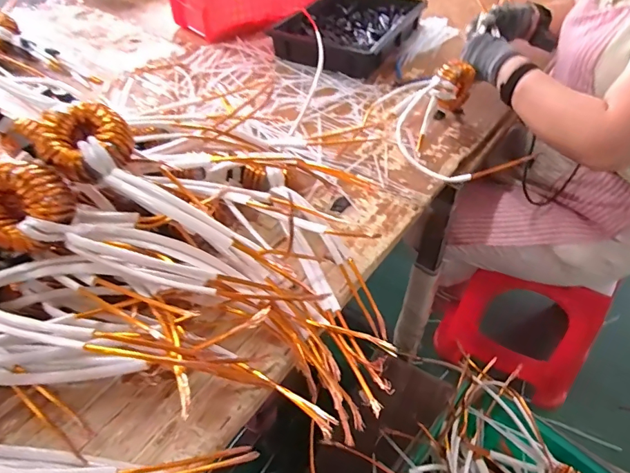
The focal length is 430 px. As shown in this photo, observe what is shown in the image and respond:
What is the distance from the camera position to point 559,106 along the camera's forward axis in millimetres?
619

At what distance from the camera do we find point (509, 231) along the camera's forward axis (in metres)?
0.773

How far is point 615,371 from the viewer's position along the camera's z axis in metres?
2.093

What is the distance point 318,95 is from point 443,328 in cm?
73.8

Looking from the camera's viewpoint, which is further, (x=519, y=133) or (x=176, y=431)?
(x=519, y=133)

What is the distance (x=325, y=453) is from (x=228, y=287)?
0.648 meters

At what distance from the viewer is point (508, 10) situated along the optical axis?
2.569 feet

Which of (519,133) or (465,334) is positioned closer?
(519,133)

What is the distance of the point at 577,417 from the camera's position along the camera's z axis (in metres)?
2.160

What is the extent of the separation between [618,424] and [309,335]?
2.268 metres

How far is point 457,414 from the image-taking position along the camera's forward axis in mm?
746

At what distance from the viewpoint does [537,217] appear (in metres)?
0.768

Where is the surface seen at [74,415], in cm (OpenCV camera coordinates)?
(-21.7, 16.2, 41.0)

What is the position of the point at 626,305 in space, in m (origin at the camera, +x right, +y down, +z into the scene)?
(1.592, 0.350, 2.094)

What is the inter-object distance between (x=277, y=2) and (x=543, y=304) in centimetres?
96.2

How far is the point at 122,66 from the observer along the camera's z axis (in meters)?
0.894

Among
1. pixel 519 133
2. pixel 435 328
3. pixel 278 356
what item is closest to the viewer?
pixel 278 356

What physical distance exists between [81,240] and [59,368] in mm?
111

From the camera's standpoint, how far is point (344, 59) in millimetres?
793

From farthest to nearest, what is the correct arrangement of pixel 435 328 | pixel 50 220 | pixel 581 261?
pixel 435 328
pixel 581 261
pixel 50 220

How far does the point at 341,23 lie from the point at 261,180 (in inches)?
24.81

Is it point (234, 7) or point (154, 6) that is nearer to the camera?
point (234, 7)

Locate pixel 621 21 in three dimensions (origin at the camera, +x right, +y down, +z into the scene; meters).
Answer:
(0.456, -0.319, 0.611)
